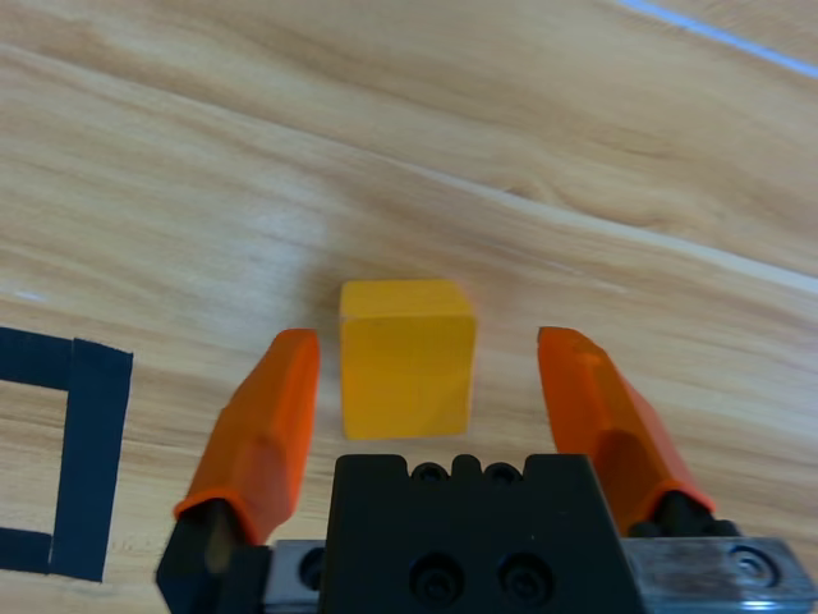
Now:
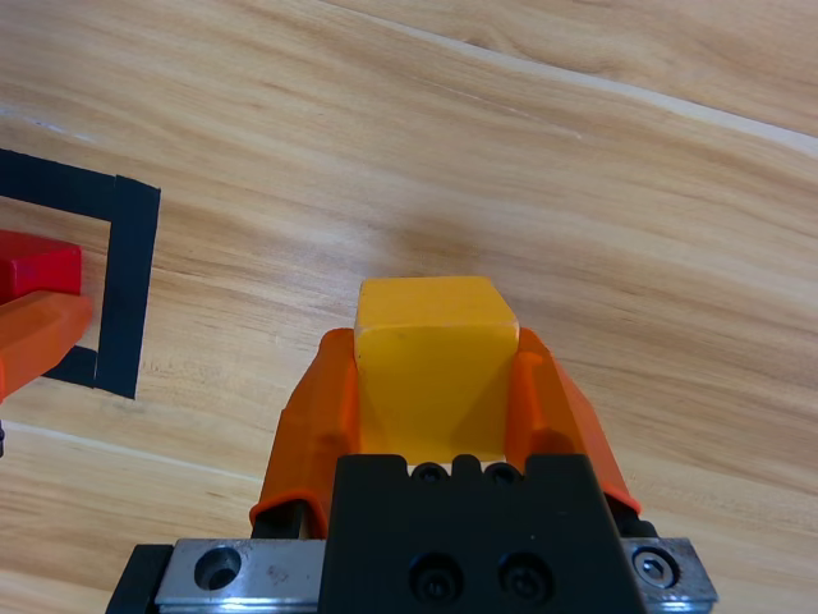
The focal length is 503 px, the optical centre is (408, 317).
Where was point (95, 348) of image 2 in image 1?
[49, 531]
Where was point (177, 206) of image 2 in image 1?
[154, 372]
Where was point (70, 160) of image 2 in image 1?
[12, 322]
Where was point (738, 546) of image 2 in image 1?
out of view
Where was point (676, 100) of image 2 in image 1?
[724, 254]
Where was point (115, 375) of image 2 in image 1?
[77, 558]
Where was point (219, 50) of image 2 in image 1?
[207, 195]
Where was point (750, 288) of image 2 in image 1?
[781, 433]
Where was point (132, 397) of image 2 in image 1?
[99, 580]
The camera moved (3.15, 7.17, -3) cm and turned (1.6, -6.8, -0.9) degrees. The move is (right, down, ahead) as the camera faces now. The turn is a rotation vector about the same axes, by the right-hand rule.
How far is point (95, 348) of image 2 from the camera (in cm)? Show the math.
In image 1: (49, 531)
Lens distortion: small
Corrected for the turn = (49, 531) rotated by (-1.6, 6.8, 0.9) degrees = (126, 527)
Shift in y = 527 − 348 = 179 px
Pixels from centre = 527 − 317 = 210 px
Depth = (focal length × move down − pixels from centre × move ahead) / shift = (503 × 7.17 − 210 × (-3)) / 179 = (3606.51 − (-630)) / 179 = 4236.51 / 179 = 23.7 cm
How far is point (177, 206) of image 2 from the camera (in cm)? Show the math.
In image 1: (154, 372)
Lens distortion: small
Corrected for the turn = (154, 372) rotated by (-1.6, 6.8, 0.9) degrees = (223, 380)
Shift in y = 380 − 206 = 174 px
Pixels from centre = 380 − 317 = 63 px
Depth = (focal length × move down − pixels from centre × move ahead) / shift = (503 × 7.17 − 63 × (-3)) / 174 = (3606.51 − (-189)) / 174 = 3795.51 / 174 = 21.8 cm
